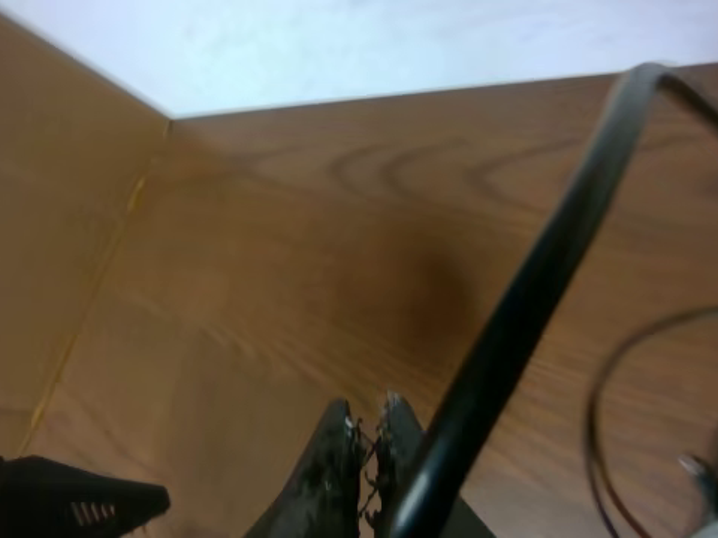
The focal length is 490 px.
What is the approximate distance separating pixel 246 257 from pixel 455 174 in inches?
12.33

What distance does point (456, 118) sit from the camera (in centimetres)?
51.4

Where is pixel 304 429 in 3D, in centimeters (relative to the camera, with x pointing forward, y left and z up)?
(50.3, 5.6, -16.6)

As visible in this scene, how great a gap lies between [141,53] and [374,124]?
1.371 ft

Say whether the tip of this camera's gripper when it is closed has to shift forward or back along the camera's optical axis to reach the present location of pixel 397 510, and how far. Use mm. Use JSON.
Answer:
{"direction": "back", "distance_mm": 38}

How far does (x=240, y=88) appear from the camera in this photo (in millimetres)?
737

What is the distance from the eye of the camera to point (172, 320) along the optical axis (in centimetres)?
72.0

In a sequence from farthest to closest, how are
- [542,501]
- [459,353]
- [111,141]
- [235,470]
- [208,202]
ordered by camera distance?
[111,141], [208,202], [235,470], [459,353], [542,501]

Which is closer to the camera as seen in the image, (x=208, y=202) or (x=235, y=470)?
(x=235, y=470)

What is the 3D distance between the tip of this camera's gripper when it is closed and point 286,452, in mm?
447

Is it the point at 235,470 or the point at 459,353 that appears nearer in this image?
the point at 459,353

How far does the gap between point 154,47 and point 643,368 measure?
74.2cm

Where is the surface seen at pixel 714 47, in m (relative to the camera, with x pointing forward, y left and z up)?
(0.360, -0.268, 0.168)

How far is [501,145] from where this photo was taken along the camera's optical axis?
0.467m

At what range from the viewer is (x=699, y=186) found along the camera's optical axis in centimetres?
35.0

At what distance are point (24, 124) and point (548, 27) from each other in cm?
81.9

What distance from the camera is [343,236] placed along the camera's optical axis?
55.9 centimetres

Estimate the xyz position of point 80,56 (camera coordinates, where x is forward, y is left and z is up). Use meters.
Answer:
(0.842, 0.487, 0.373)

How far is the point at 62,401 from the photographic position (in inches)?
33.60

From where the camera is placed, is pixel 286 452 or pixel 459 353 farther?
pixel 286 452

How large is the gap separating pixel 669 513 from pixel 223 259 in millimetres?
575

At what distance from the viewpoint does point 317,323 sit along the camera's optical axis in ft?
1.771

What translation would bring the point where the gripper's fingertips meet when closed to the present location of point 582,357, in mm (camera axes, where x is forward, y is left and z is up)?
(267, -168, -32)

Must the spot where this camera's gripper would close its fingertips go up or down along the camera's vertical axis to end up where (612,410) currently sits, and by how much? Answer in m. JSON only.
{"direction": "down", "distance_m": 0.065}

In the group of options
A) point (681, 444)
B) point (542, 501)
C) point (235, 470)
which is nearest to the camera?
point (681, 444)

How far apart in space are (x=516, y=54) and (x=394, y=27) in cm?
12.3

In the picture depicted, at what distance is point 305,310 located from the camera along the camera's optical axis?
55.8 centimetres
